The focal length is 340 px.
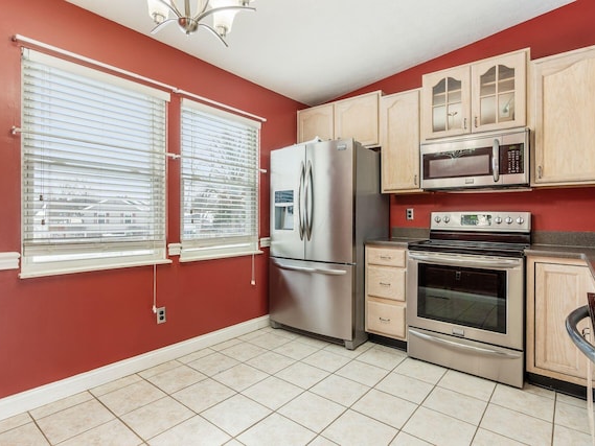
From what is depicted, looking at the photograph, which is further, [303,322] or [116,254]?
[303,322]

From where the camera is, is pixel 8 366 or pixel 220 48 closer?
pixel 8 366

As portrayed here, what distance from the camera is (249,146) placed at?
132 inches

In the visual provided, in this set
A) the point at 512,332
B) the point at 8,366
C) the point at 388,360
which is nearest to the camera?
the point at 8,366

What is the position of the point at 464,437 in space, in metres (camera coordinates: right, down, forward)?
(0.88, 1.13, 1.79)

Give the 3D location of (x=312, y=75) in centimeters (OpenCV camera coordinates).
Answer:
(14, -145, 332)

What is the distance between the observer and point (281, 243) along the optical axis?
11.0 ft

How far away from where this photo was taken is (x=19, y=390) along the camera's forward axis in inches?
76.5

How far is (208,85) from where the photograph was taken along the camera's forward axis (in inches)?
116

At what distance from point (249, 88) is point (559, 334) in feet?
10.5

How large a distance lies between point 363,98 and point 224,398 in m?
2.88

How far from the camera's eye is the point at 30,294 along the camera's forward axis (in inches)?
78.2

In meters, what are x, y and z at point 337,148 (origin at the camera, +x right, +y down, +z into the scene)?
(0.35, -0.65, 2.96)

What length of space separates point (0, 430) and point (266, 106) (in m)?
3.16

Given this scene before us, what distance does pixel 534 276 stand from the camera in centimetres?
227

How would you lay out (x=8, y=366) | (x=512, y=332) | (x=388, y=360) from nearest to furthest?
(x=8, y=366)
(x=512, y=332)
(x=388, y=360)

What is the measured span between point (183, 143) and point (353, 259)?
5.70ft

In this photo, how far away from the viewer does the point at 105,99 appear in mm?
2296

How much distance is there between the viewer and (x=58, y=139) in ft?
6.83

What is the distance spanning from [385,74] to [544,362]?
2829mm

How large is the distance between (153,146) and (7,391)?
1.77 meters

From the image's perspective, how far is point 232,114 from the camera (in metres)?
3.14
